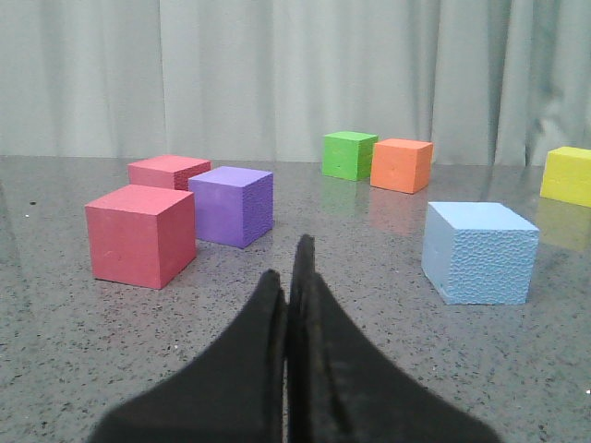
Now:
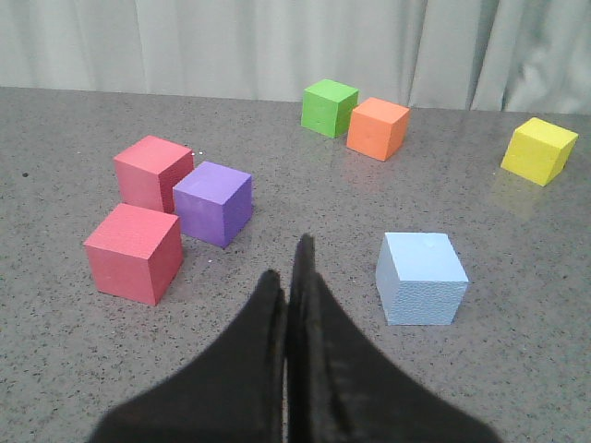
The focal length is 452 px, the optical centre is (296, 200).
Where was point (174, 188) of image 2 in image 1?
[190, 179]
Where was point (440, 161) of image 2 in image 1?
[473, 194]
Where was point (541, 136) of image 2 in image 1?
[578, 154]
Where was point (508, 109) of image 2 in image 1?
[533, 164]
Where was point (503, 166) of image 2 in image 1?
[543, 194]
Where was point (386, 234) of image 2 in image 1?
[430, 203]
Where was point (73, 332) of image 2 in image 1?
[57, 310]
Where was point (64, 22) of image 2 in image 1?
[94, 92]
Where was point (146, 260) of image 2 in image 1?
[154, 218]
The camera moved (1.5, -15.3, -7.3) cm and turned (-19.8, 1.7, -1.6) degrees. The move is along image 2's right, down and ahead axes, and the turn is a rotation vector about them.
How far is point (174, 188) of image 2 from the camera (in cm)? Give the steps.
Match in image 1: (190, 179)
Lens distortion: small
Without the rotation = (190, 179) rotated by (19.8, -1.7, 1.6) degrees = (169, 9)
Shift in y = 9 − 188 = -179 px
Pixels from centre = 9 − 200 = -191 px
Depth = (focal length × move down − pixels from centre × move ahead) / shift = (452 × (-15.3) − (-191) × (-7.3)) / (-179) = (-6915.6 − 1394.3) / (-179) = -8309.9 / (-179) = 46.4 cm
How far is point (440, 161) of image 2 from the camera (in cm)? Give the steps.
Match in image 1: (473, 194)
Lens distortion: small
Without the rotation = (473, 194) rotated by (19.8, -1.7, 1.6) degrees = (471, 37)
Shift in y = 37 − 161 = -124 px
Pixels from centre = 37 − 200 = -163 px
Depth = (focal length × move down − pixels from centre × move ahead) / shift = (452 × (-15.3) − (-163) × (-7.3)) / (-124) = (-6915.6 − 1189.9) / (-124) = -8105.5 / (-124) = 65.4 cm
